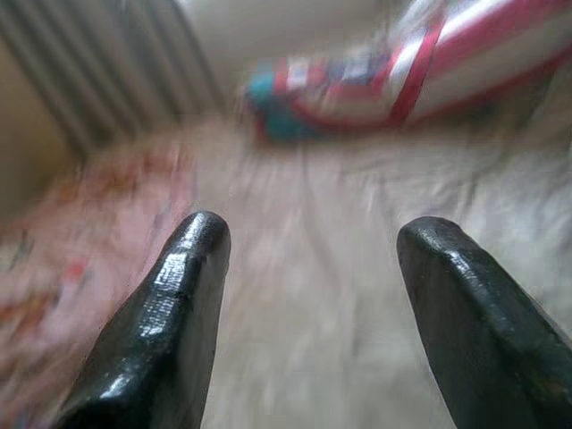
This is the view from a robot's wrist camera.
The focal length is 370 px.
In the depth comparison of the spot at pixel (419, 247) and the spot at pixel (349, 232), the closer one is the spot at pixel (419, 247).
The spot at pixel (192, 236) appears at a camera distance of 8.4 cm.
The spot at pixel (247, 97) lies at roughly 94.5 cm from the camera.
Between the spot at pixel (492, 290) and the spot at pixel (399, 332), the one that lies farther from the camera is the spot at pixel (399, 332).
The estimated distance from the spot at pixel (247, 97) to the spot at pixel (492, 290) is 95.0 cm.
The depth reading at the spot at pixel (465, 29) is 67.1 cm.
